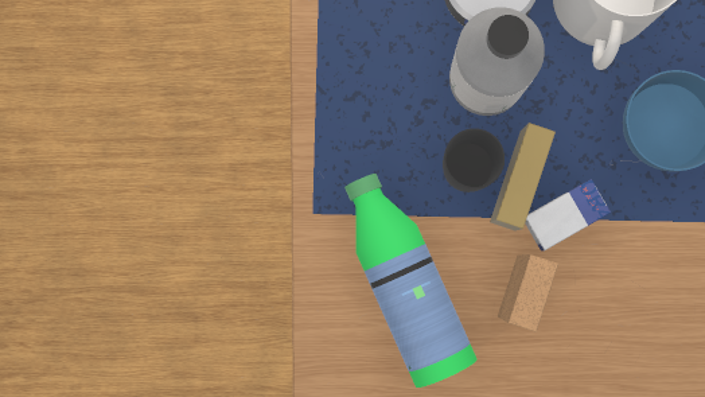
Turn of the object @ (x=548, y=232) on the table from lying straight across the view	29°
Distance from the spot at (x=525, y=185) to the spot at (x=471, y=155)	76 mm
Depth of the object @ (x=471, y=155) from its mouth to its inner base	72 mm
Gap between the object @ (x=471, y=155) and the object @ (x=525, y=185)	9 mm
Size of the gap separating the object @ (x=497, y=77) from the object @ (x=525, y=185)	23 mm
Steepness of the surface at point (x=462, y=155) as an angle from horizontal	1°
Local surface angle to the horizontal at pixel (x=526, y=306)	0°
